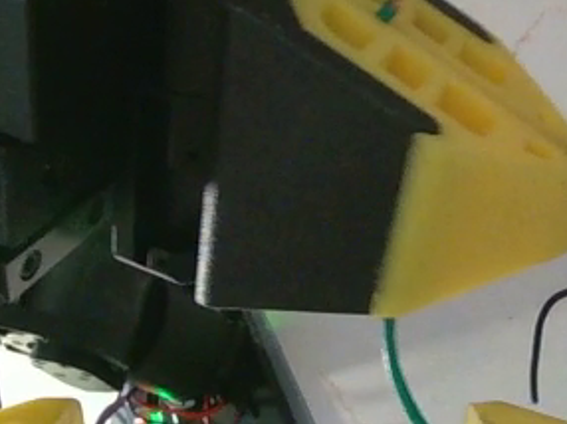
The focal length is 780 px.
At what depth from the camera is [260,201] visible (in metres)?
0.129

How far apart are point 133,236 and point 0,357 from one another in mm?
551

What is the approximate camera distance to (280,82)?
0.117 m

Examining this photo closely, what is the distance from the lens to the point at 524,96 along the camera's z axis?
0.139 metres

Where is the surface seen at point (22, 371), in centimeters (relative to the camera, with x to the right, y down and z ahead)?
(-20.7, 12.6, 62.2)

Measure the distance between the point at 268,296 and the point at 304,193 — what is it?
0.075 feet

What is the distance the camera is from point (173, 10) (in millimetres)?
124

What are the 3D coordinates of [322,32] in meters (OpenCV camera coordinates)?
(0.006, -0.028, 0.119)

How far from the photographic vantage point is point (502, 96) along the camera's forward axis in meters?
0.134

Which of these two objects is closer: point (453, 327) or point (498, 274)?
point (498, 274)

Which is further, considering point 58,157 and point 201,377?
point 201,377

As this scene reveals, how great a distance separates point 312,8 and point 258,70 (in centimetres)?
1.5

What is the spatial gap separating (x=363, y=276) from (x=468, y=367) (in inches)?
9.99

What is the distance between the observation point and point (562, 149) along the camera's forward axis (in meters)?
0.129

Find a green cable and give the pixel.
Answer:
(413, 405)

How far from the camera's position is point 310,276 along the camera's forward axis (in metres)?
0.133

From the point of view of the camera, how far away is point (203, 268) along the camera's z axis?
0.142 m

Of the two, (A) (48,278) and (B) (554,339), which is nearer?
(B) (554,339)
